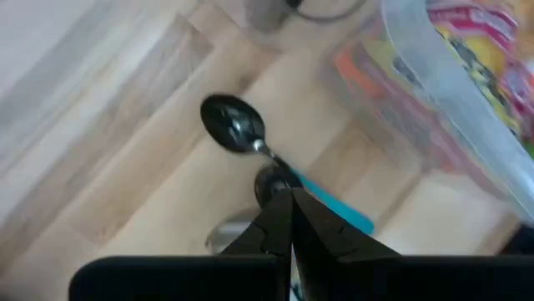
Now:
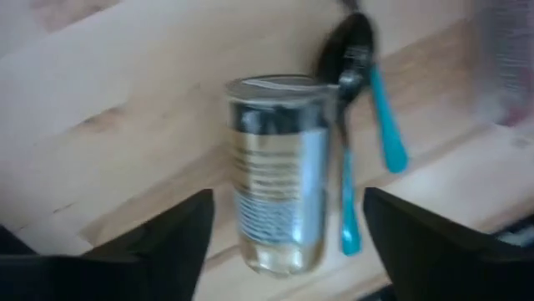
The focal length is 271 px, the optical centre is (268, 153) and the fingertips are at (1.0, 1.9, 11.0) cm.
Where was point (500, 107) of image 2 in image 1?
[417, 156]
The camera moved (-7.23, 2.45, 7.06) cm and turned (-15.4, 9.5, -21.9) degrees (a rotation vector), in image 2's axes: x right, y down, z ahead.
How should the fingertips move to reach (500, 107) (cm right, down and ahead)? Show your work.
In image 1: (417, 156)
Lens distortion: small
Corrected for the turn = (417, 156) rotated by (15.4, -9.5, 21.9) degrees = (367, 130)
Shift in x = 367 - 500 = -133 px
Pixels from centre = 367 - 268 = 99 px
Depth = (focal length * move right - pixels from centre * move ahead) / shift = (271 * (-7.23) - 99 * 7.06) / (-133) = (-1959.33 - 698.94) / (-133) = -2658.27 / (-133) = 20.0 cm
Right of the camera ~ 17.3 cm
Down from the camera ~ -3.4 cm
Offset = (right, down, depth) - fingertips = (17.3, -3.4, 20.0) - (1.0, 1.9, 11.0) = (16.3, -5.3, 9.0) cm
Is that point where the fingertips would close? no
